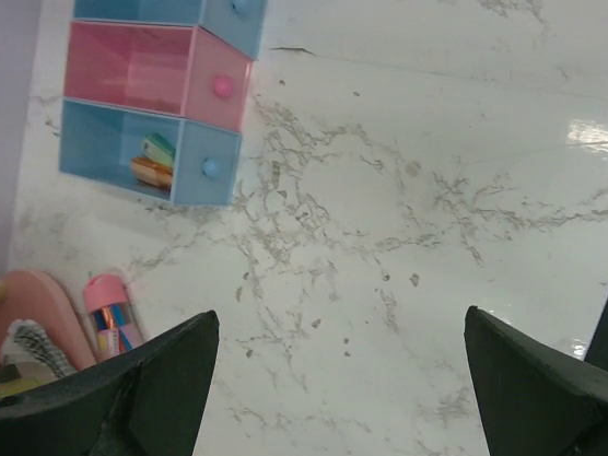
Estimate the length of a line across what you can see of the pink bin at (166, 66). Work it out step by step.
Real size ~ 18.2 cm
Edges: (68, 49), (247, 85)
Size in pixels = sqrt((247 - 68)**2 + (85 - 49)**2) = 183 px
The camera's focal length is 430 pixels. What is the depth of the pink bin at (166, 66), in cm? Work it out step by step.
Distance from the camera = focal length * real size / size in pixels = 430 * 18.2 / 183 = 42.8 cm
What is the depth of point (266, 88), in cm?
41.2
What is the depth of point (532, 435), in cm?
9.5
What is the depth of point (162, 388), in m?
0.103
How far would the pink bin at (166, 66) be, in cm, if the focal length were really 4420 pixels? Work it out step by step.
Distance from the camera = focal length * real size / size in pixels = 4420 * 18.2 / 183 = 439.6 cm
